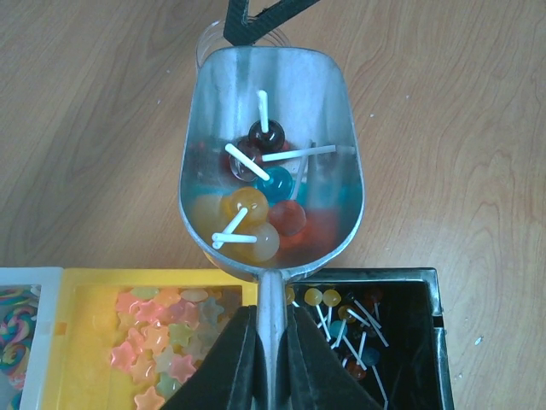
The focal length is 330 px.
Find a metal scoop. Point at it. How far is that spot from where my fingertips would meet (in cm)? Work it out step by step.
Where the fingertips would meet: at (272, 327), depth ≈ 9.5 cm
Metal scoop: at (302, 80), depth ≈ 13.7 cm
Ahead = object depth − fingertip depth = 13.7 − 9.5 = 4.2 cm
Right of the fingertips ≈ 1.3 cm
Down from the fingertips ≈ -8.6 cm
Distance = √(ahead² + right² + down²) = √(4.2² + 1.3² + (-8.6)²) = 9.7 cm
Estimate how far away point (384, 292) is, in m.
0.274
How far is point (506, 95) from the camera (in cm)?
36.4
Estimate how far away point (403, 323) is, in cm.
25.3
